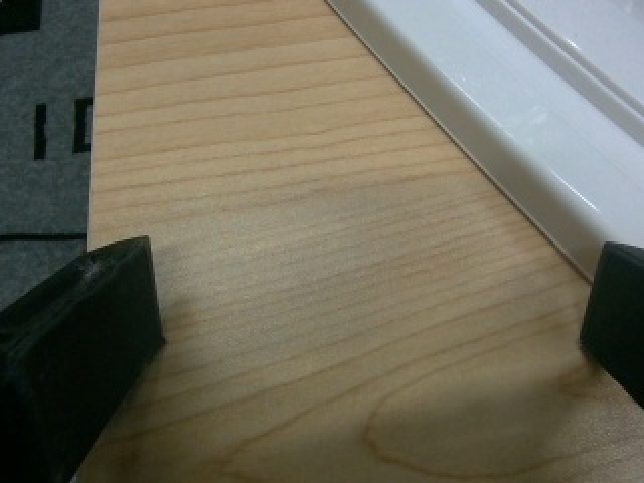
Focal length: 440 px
Distance (the surface at x=544, y=363, the surface at x=310, y=133): 0.08 metres
Euclidean distance the surface at x=496, y=216 to the surface at x=381, y=248: 0.03 metres
farthest of the surface at x=606, y=318 and the surface at x=310, y=133: the surface at x=310, y=133
depth of the surface at x=381, y=248: 0.11 metres
